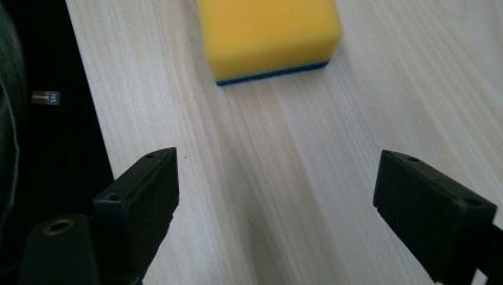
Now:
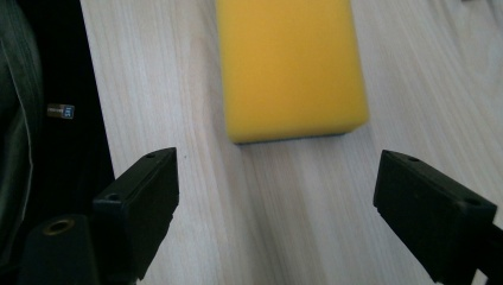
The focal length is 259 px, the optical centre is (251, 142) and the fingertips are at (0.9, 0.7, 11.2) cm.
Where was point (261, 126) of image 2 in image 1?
[239, 47]
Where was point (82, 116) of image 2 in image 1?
[68, 100]
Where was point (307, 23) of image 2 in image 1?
out of view
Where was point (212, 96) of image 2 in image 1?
[193, 45]
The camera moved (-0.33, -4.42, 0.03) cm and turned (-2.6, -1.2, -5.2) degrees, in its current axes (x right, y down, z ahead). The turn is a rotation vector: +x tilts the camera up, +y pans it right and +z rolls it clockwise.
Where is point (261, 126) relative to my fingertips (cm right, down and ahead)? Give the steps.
Match in image 1: (239, 47)
Lens distortion: small
Corrected for the turn = (239, 47) rotated by (2.6, 1.2, 5.2) degrees = (254, 33)
Disparity in y = 33 - 126 = -93 px
Pixels from centre = 33 - 142 = -109 px
Depth = (focal length * move down - pixels from centre * move ahead) / disparity = (259 * (-4.42) - (-109) * 0.03) / (-93) = (-1144.78 - (-3.27)) / (-93) = -1141.51 / (-93) = 12.3 cm
Right of the camera = (x - centre x) * depth / focal length = (261 - 251) * 12.3 / 259 = 0.5 cm
Down from the camera = (y - centre y) * depth / focal length = (126 - 142) * 12.3 / 259 = -0.8 cm
From the fingertips = (right, down, depth) - fingertips = (0.5, -0.8, 12.3) - (0.9, 0.7, 11.2) = (-0.4, -1.5, 1.1) cm
Between the fingers? maybe
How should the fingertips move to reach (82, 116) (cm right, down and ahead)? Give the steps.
Match in image 1: (68, 100)
Lens distortion: small
Corrected for the turn = (68, 100) rotated by (2.6, 1.2, 5.2) degrees = (79, 72)
Disparity in y = 72 - 116 = -44 px
Pixels from centre = 72 - 142 = -70 px
Depth = (focal length * move down - pixels from centre * move ahead) / disparity = (259 * (-4.42) - (-70) * 0.03) / (-44) = (-1144.78 - (-2.1)) / (-44) = -1142.68 / (-44) = 26.0 cm
Right of the camera = (x - centre x) * depth / focal length = (82 - 251) * 26.0 / 259 = -17.0 cm
Down from the camera = (y - centre y) * depth / focal length = (116 - 142) * 26.0 / 259 = -2.6 cm
From the fingertips = (right, down, depth) - fingertips = (-17.0, -2.6, 26.0) - (0.9, 0.7, 11.2) = (-17.9, -3.3, 14.8) cm
Between the fingers? no
